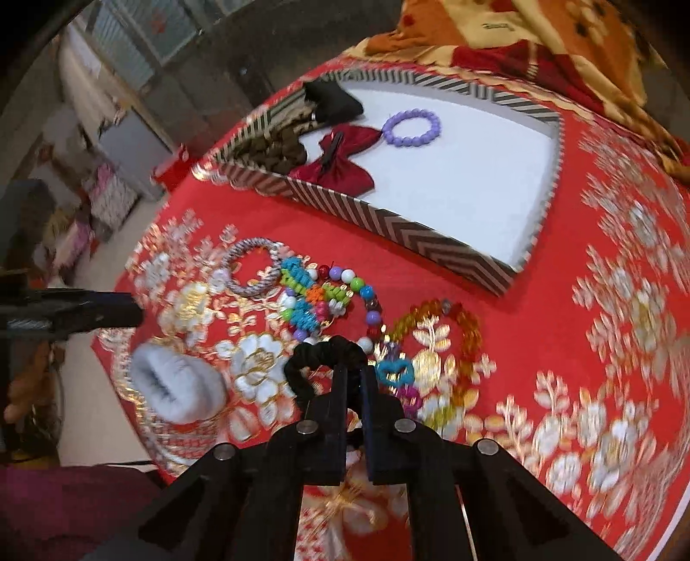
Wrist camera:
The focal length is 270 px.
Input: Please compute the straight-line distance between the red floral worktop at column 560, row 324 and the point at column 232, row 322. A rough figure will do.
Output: 24 centimeters
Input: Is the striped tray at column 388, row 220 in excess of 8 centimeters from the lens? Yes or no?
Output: yes
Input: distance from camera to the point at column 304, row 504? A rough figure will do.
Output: 13 centimeters
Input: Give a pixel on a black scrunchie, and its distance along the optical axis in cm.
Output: column 321, row 360, 14 centimeters
